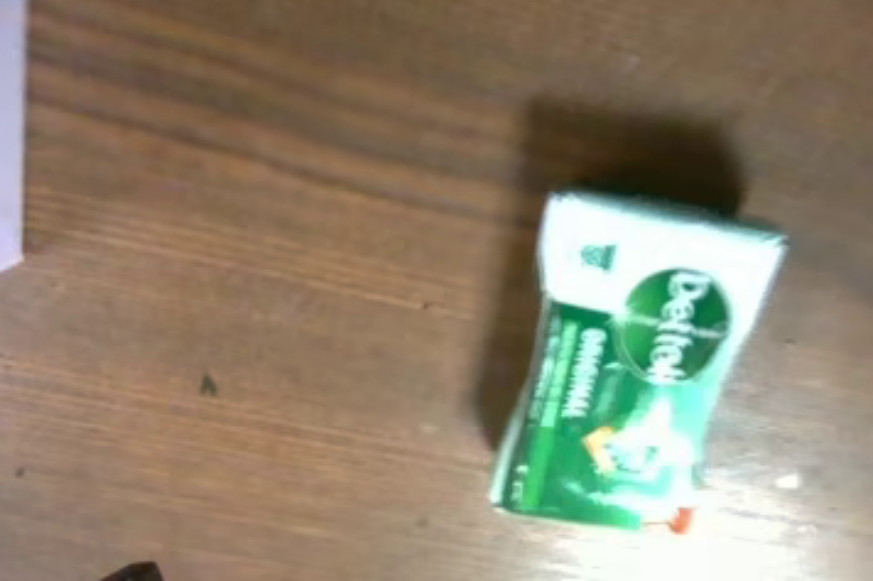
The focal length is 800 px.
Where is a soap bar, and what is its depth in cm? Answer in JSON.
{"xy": [655, 270], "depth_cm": 18.5}
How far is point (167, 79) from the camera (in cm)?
19.2
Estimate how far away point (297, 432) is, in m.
0.225
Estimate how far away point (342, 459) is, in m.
0.229
